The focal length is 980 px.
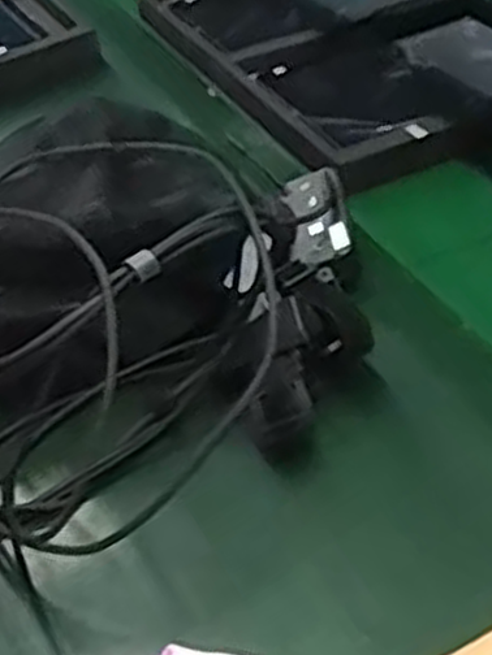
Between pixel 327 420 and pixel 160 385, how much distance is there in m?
0.110

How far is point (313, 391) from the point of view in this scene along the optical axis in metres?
0.619

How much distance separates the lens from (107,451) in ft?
2.044

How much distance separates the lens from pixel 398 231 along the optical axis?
0.765m

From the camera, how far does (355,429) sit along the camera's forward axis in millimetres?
615

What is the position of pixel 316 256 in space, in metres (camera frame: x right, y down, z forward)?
(0.049, -0.050, 0.694)

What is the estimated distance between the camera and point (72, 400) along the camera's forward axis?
2.135ft

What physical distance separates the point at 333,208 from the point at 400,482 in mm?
206

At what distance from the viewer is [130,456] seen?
61.5 cm

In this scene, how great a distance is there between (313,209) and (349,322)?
0.134 metres

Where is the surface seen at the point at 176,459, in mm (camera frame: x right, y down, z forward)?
(-43, 79, 606)

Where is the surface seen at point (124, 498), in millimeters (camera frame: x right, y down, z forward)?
(-74, 102, 602)

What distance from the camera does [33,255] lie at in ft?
2.012

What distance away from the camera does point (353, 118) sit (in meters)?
0.845

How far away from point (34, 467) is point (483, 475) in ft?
0.889

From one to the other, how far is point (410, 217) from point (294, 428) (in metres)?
0.242

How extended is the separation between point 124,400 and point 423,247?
10.37 inches

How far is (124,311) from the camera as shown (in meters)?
0.678
